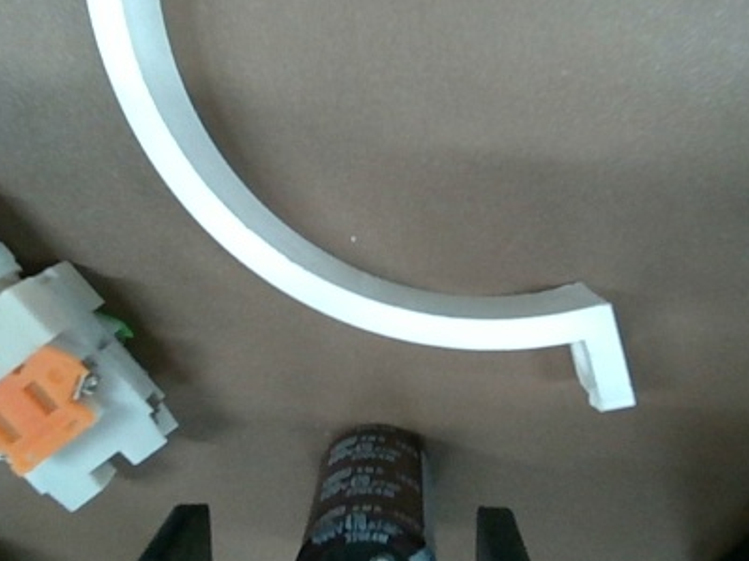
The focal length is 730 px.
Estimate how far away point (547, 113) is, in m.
0.166
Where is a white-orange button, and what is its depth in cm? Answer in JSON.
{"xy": [6, 363], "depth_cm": 15.4}
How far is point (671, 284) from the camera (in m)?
0.175
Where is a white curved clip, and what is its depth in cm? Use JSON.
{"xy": [213, 211], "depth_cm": 14.9}
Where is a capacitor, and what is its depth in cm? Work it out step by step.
Position in the image: (370, 533)
Edge pixels: (305, 533), (428, 533)
Size in pixels = 428 - 305 = 123 px
Real size: about 2.5 cm
Depth = focal length * real size / size in pixels = 730 * 2.5 / 123 = 14.8 cm
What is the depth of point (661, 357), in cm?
18.0
